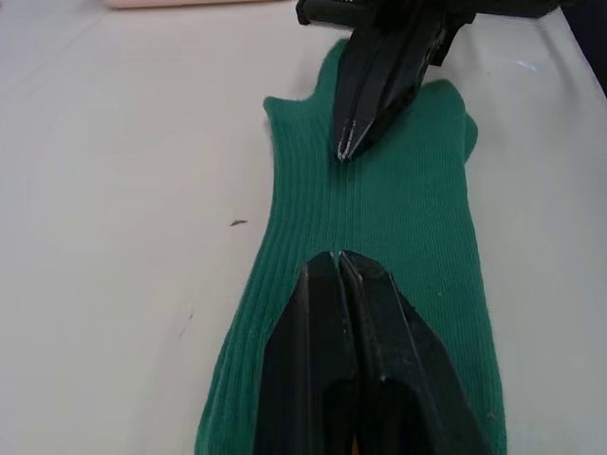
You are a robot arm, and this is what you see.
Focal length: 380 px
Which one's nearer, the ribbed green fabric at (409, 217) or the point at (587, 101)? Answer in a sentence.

The ribbed green fabric at (409, 217) and the point at (587, 101) differ in depth, and the closer of them is the ribbed green fabric at (409, 217).

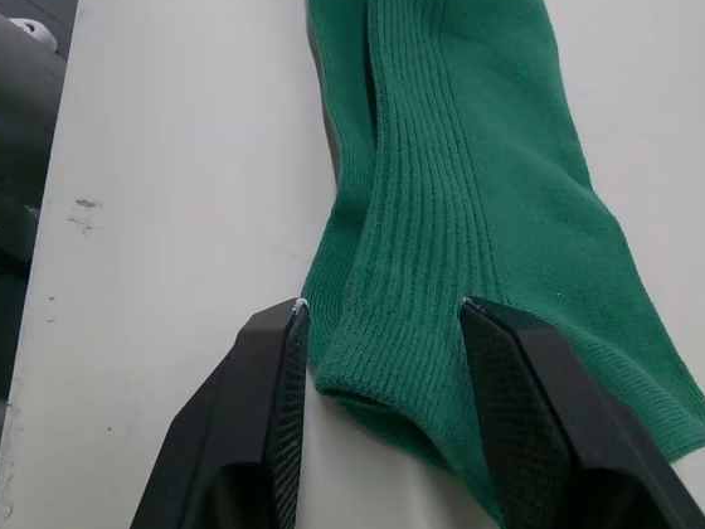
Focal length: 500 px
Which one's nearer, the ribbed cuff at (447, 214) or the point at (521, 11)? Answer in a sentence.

The ribbed cuff at (447, 214) and the point at (521, 11) differ in depth, and the closer of them is the ribbed cuff at (447, 214).

